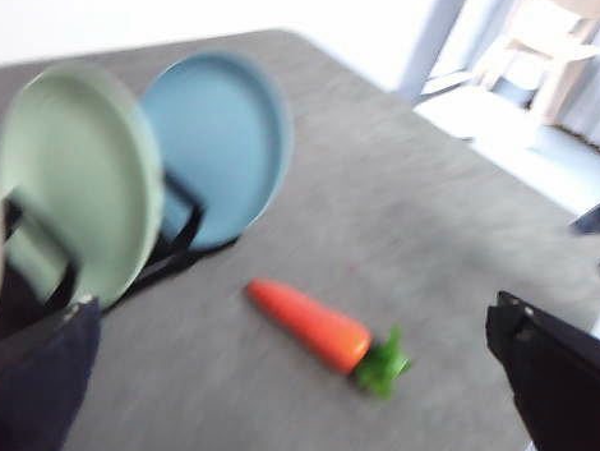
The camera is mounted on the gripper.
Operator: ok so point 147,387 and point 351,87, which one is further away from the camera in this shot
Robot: Point 351,87
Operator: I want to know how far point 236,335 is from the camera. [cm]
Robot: 55.3 centimeters
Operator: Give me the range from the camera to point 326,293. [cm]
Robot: 63.2 centimeters
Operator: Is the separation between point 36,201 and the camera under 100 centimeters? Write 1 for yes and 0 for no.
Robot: 1
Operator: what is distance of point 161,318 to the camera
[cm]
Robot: 54.1 centimeters
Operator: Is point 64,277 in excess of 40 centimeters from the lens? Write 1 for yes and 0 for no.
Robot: 1
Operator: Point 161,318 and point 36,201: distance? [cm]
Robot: 15.8 centimeters
